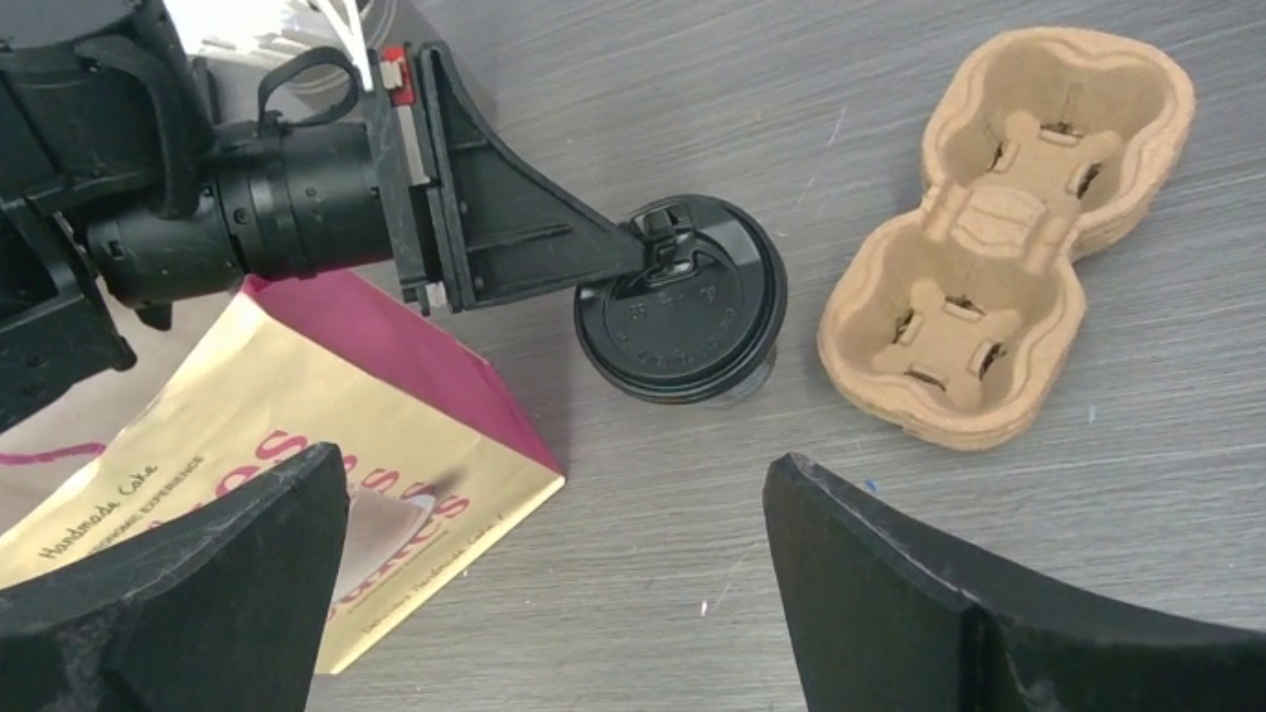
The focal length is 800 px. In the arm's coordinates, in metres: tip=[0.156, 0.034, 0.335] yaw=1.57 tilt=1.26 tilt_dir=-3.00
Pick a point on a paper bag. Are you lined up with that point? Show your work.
Paper bag: pixel (322, 365)
Spot straight below the gripper: (808, 602)
Error right in the image ≈ -0.150 m
Error up in the image ≈ 0.081 m
Image right, in the arm's axes = (cos(yaw), sin(yaw)) = (cos(1.57), sin(1.57)) = (0.001, 1.000)
Image up, in the arm's axes = (-sin(yaw), cos(yaw)) = (-1.000, 0.001)
Move = error right × image right + error up × image up = -0.150 × (0.001, 1.000) + 0.081 × (-1.000, 0.001) = (-0.081, -0.150) m
New position = tip + move = (0.156, 0.034) + (-0.081, -0.150) = (0.075, -0.116) m
Length of the move = √((-0.081)² + (-0.150)²) = 0.170 m
Lined up (within 0.02 m)? 0.170 ≥ 0.02, so no
